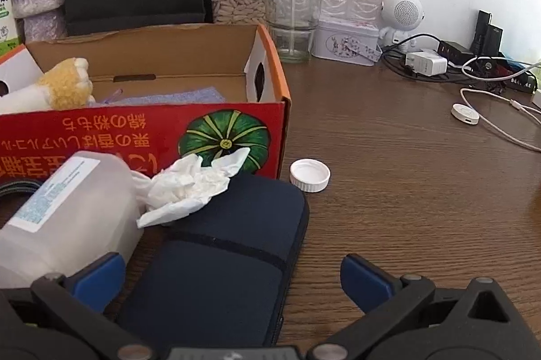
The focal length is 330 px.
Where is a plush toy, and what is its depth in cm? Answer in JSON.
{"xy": [63, 87], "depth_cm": 28.5}
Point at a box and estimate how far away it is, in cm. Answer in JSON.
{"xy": [343, 41], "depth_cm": 47.1}
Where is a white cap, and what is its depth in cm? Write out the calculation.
Position in the image: (308, 174)
Edges: (290, 175), (330, 175)
Size in pixels = 330 - 290 = 40 px
Real size ≈ 3.1 cm
Distance = focal length · real size / size in pixels = 330 · 3.1 / 40 = 25.6 cm
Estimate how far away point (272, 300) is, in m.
0.139
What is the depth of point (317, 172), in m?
0.245
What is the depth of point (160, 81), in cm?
40.2
